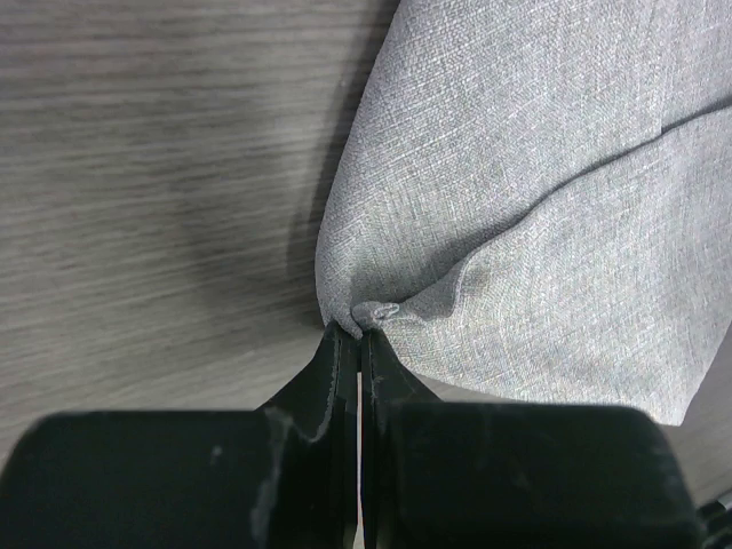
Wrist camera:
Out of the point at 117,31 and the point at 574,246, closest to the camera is the point at 117,31.
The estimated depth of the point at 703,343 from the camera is 23 centimetres.
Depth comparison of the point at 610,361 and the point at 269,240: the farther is the point at 610,361.
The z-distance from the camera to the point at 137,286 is 12 centimetres.
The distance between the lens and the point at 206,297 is 13 centimetres.
